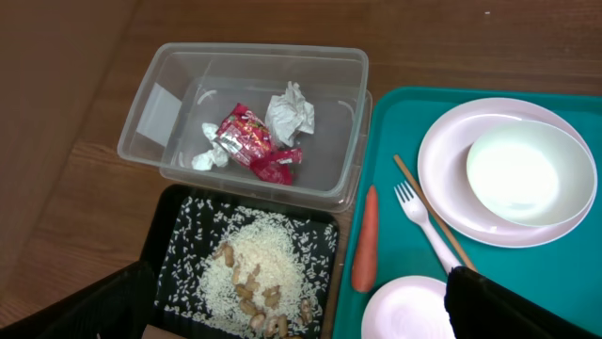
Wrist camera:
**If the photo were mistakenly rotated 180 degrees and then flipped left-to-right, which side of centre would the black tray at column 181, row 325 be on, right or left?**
left

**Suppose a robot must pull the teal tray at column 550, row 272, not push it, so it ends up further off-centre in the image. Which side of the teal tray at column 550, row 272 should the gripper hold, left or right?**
right

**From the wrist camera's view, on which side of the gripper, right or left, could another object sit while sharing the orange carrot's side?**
right

